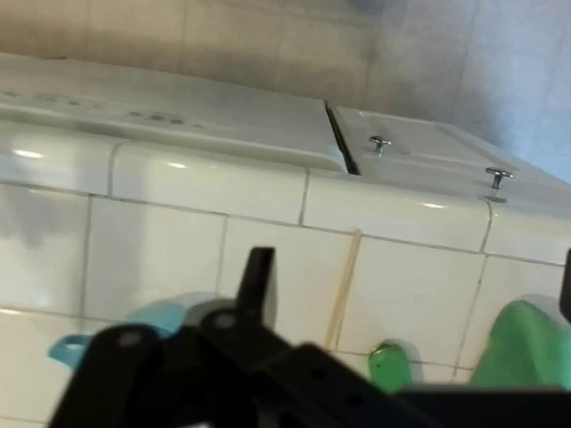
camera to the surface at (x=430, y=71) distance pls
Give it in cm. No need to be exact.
129cm
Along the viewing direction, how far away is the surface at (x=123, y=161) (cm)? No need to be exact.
44cm
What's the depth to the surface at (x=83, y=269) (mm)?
469mm
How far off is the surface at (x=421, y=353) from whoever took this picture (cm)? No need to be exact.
48cm
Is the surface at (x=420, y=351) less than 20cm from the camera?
No
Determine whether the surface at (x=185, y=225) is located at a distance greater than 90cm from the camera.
No
